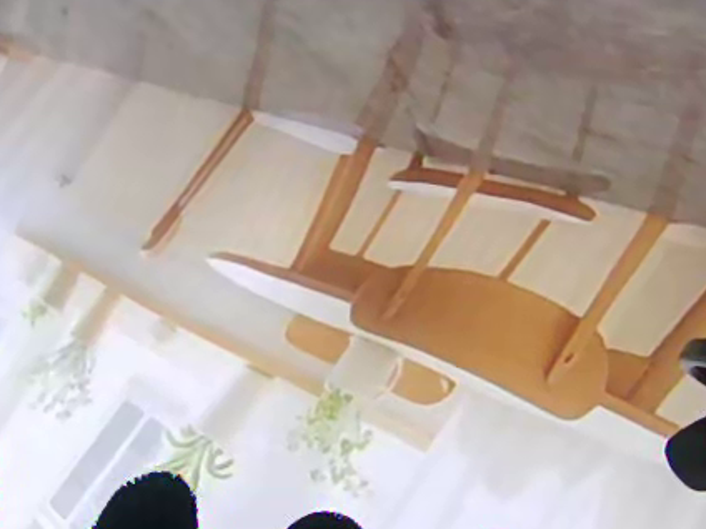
the point at 536,222 depth value: 54.0cm.
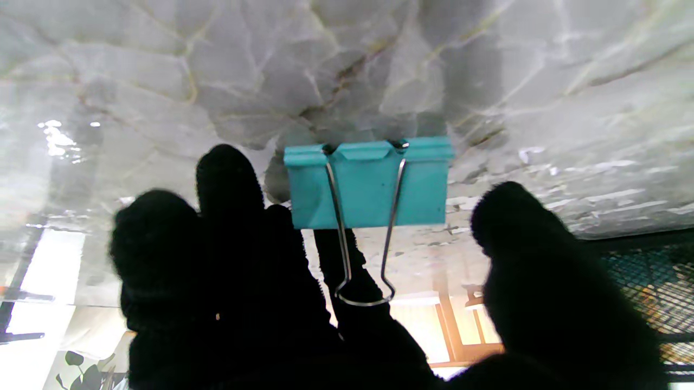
the point at 210,112 depth value: 7.8cm.
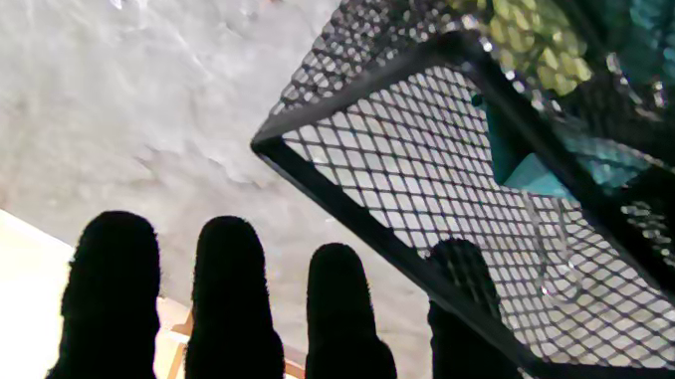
the point at 137,259 depth value: 11.0cm.
